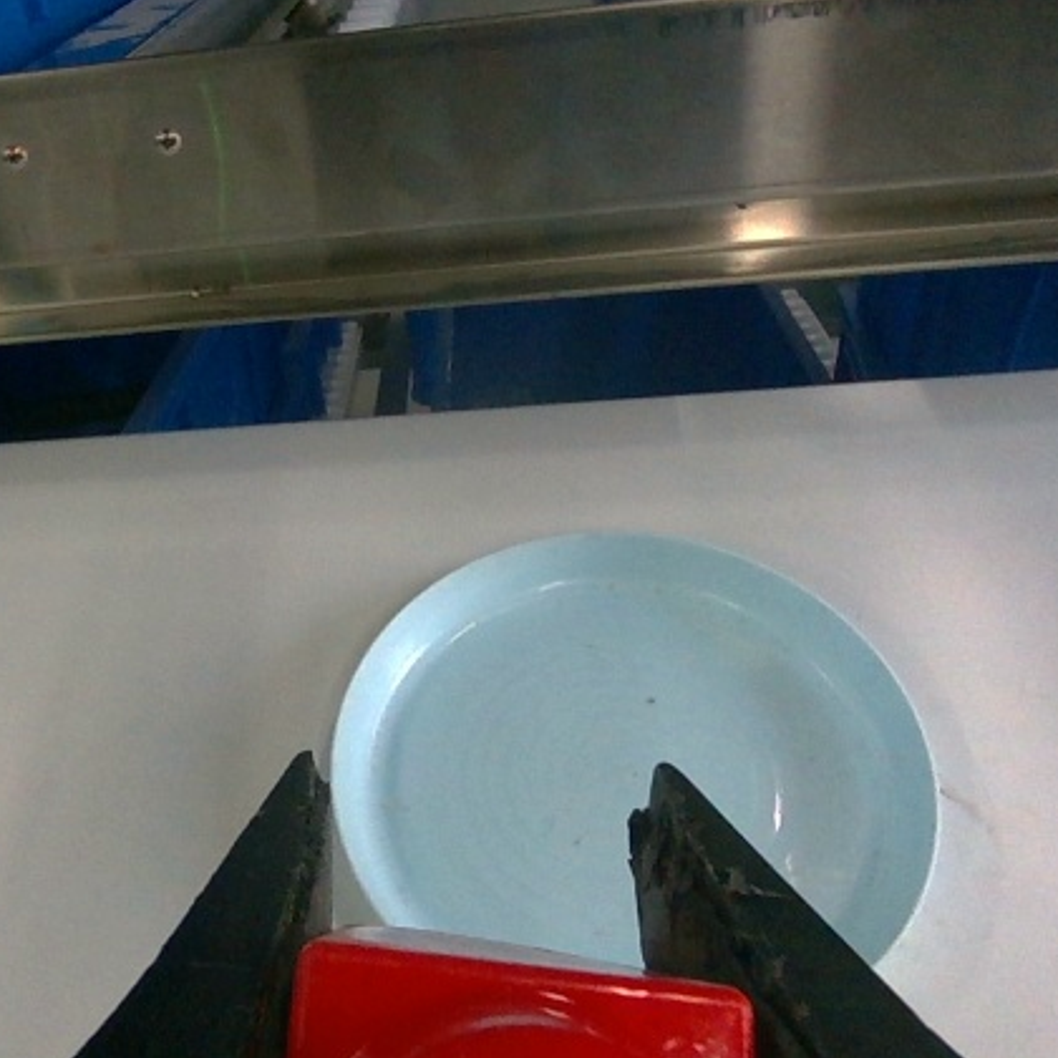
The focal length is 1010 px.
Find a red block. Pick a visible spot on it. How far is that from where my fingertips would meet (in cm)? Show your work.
Where the fingertips would meet: at (478, 789), depth ~ 10.1 cm
Red block: at (520, 1051), depth ~ 6.4 cm
Ahead = object depth - fingertip depth = 6.4 - 10.1 = -3.7 cm
Right of the fingertips ~ -0.1 cm
Down from the fingertips ~ 0.9 cm
Distance = sqrt(ahead**2 + right**2 + down**2) = sqrt((-3.7)**2 + (-0.1)**2 + 0.9**2) = 3.8 cm
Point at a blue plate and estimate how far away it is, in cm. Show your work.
Pixel: (636, 744)
Opposite edges: (333, 750), (928, 750)
Apparent size = 928 - 333 = 595 px
True size ~ 18.5 cm
Depth = focal length * true size / apparent size = 1010 * 18.5 / 595 = 31.4 cm
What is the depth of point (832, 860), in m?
0.299
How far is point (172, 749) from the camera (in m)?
0.361
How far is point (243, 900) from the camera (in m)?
0.074
